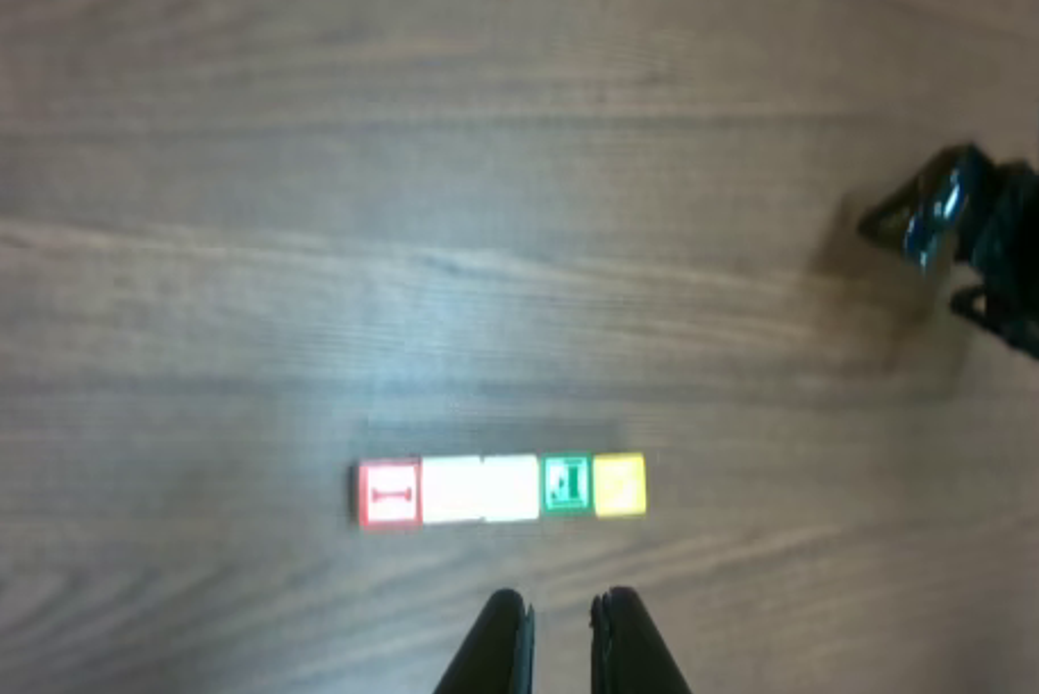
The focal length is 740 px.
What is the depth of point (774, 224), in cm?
47.8
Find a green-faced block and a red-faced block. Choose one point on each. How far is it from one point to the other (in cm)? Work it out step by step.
Green-faced block: pixel (567, 501), depth ~ 38.4 cm
Red-faced block: pixel (392, 506), depth ~ 35.4 cm
Gap across the image ~ 8.4 cm
Depth gap = 38.4 - 35.4 = 3.0 cm
Distance = sqrt(gap across the image**2 + depth gap**2) = sqrt(8.4**2 + 3.0**2) = 8.9 cm
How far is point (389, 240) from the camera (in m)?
0.39
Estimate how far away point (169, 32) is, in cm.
36.4
